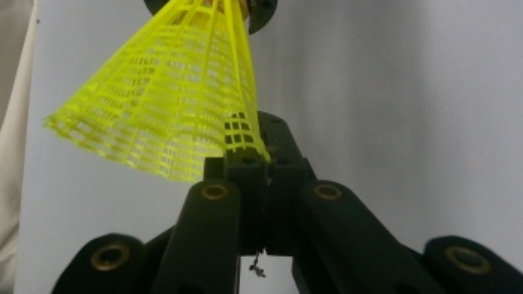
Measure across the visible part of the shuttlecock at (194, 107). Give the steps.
Physical span ~ 3.7 cm
Edge pixels: (127, 43), (238, 149)
Apparent span = sqrt((238 - 127)**2 + (149 - 43)**2) = 153 px
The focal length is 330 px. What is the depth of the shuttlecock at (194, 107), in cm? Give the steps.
Distance = focal length * physical span / apparent span = 330 * 3.7 / 153 = 8.0 cm
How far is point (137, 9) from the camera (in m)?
0.206
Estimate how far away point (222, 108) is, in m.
0.082
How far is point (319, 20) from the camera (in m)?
0.192
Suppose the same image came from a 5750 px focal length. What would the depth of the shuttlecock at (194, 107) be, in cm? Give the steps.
Distance = focal length * physical span / apparent span = 5750 * 3.7 / 153 = 139.1 cm
